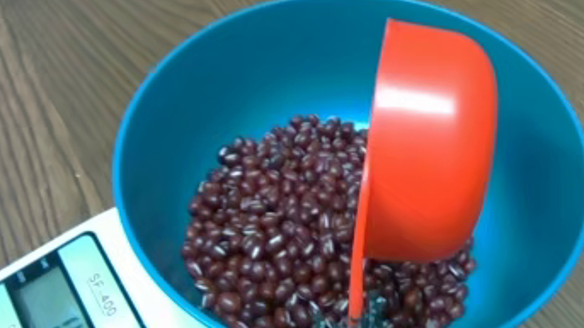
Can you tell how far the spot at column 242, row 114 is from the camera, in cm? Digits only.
26.1
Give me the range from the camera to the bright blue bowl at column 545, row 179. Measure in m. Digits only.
0.206
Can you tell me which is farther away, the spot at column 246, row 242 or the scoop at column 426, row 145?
spot at column 246, row 242
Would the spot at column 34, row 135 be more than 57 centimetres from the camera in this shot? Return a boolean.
False
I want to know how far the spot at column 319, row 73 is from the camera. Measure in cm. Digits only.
26.6
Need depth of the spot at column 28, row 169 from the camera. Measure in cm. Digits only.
32.3
